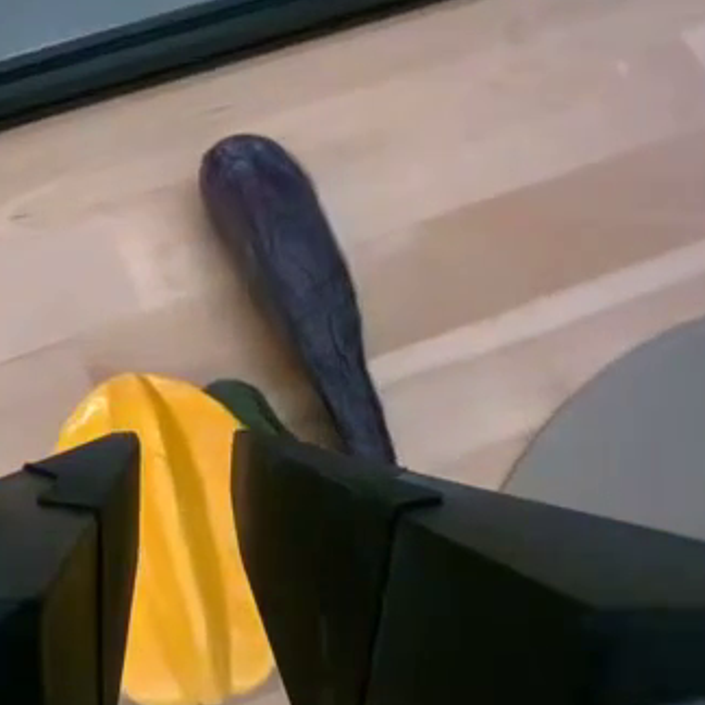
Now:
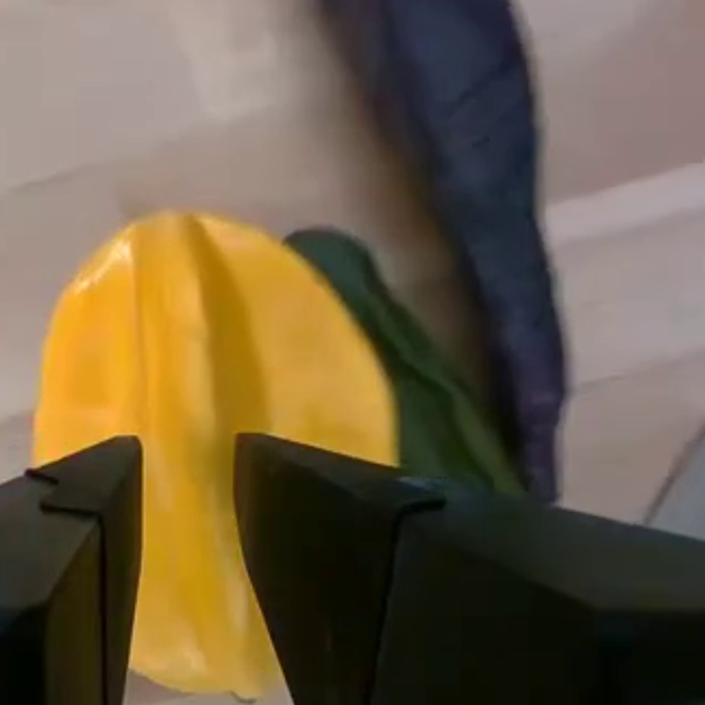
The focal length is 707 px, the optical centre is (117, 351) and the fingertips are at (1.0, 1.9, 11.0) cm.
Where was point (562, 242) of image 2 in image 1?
[381, 384]
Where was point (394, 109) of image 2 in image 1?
[266, 303]
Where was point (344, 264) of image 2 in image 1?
[245, 403]
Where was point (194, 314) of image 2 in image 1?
[156, 440]
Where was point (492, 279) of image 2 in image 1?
[342, 409]
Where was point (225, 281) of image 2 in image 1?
[170, 418]
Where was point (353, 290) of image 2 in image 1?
[252, 425]
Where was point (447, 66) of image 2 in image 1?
[298, 268]
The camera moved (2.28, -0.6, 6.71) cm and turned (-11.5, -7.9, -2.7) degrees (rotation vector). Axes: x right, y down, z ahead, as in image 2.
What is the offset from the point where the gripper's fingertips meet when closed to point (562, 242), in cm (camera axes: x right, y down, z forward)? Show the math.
In image 1: (381, 384)
Lens distortion: small
Without the rotation = (381, 384) rotated by (11.5, 7.9, 2.7) degrees = (504, 254)
Parallax in x = 504 − 562 = -58 px
Pixels from centre = 504 − 117 = 387 px
Depth = (focal length × move right − pixels from centre × move ahead) ÷ parallax = (707 × 2.28 − 387 × 6.71) ÷ (-58) = (1611.96 − 2596.77) ÷ (-58) = -984.81 ÷ (-58) = 17.0 cm
Right of the camera ≈ 10.8 cm
Down from the camera ≈ -2.7 cm
Offset = (right, down, depth) − fingertips = (10.8, -2.7, 17.0) − (1.0, 1.9, 11.0) = (9.8, -4.6, 6.0) cm
Would the fingertips close on that exact spot? no
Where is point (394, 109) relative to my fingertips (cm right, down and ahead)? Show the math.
In image 1: (266, 303)
Lens distortion: small
Without the rotation = (266, 303) rotated by (11.5, 7.9, 2.7) degrees = (385, 161)
Parallax in y = 161 − 109 = 52 px
Pixels from centre = 161 − 351 = -190 px
Depth = (focal length × move down − pixels from centre × move ahead) ÷ parallax = (707 × (-0.6) − (-190) × 6.71) ÷ 52 = (-424.2 − (-1274.9)) ÷ 52 = 850.7 ÷ 52 = 16.4 cm
Right of the camera = (x − centre x) × depth ÷ focal length = (394 − 117) × 16.4 ÷ 707 = 6.4 cm
Down from the camera = (y − centre y) × depth ÷ focal length = (109 − 351) × 16.4 ÷ 707 = -5.6 cm
Offset = (right, down, depth) − fingertips = (6.4, -5.6, 16.4) − (1.0, 1.9, 11.0) = (5.4, -7.5, 5.4) cm
Would the fingertips close on that exact spot? no
